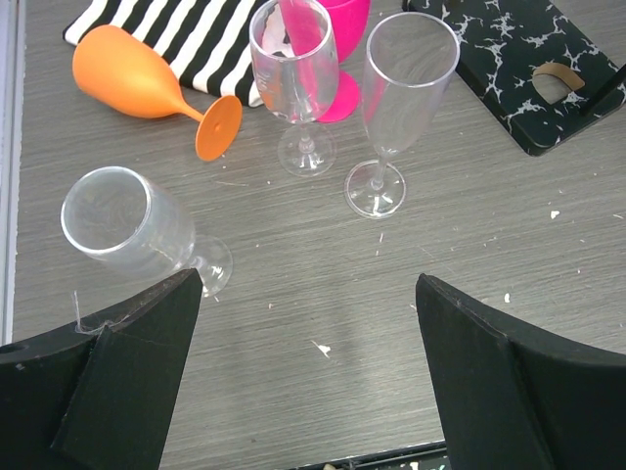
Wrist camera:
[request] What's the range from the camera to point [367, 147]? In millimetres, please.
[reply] ~434 millimetres
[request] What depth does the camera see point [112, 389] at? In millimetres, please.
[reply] ~85 millimetres
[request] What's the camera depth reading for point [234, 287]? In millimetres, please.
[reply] ~398 millimetres
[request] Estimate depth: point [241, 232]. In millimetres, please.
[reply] ~414 millimetres
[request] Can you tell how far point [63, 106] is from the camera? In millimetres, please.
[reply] ~473 millimetres
